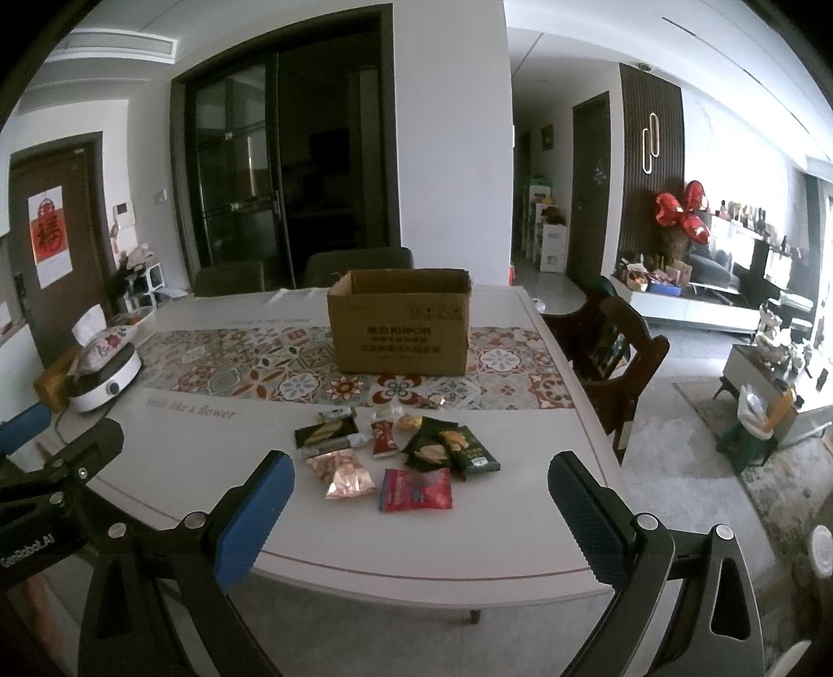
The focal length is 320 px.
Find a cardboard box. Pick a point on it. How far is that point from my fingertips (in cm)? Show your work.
Where the fingertips would meet: at (424, 447), depth ≈ 12.9 cm
Cardboard box: at (391, 321), depth ≈ 50.4 cm
Forward = object depth - fingertip depth = 50.4 - 12.9 = 37.5 cm
Right of the fingertips ≈ -4.8 cm
Down from the fingertips ≈ -9.6 cm
Total distance = sqrt(forward^2 + right^2 + down^2) = sqrt(37.5^2 + (-4.8)^2 + (-9.6)^2) = 39.0 cm
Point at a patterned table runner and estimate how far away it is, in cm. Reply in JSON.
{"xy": [279, 365], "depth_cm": 60.4}
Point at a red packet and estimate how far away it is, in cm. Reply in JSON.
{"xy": [406, 490], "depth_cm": 33.7}
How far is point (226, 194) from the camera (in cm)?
162.2
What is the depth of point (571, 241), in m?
3.23
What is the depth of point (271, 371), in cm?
58.9
